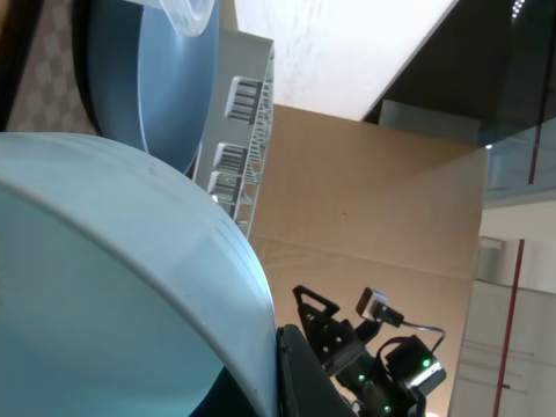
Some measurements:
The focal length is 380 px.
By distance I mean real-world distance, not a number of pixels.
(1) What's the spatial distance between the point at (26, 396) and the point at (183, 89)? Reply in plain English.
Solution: Going straight from the point at (26, 396) to the point at (183, 89) covers 32.9cm.
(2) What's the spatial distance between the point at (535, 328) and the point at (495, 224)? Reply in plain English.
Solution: Going straight from the point at (535, 328) to the point at (495, 224) covers 82.0cm.
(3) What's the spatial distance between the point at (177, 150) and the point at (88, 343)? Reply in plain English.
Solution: Going straight from the point at (177, 150) to the point at (88, 343) covers 26.9cm.
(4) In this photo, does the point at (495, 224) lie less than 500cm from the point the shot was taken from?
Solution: yes
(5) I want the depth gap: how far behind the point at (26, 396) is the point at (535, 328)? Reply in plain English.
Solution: Along the optical axis, the point at (535, 328) lies beyond the point at (26, 396) by 252.1cm.
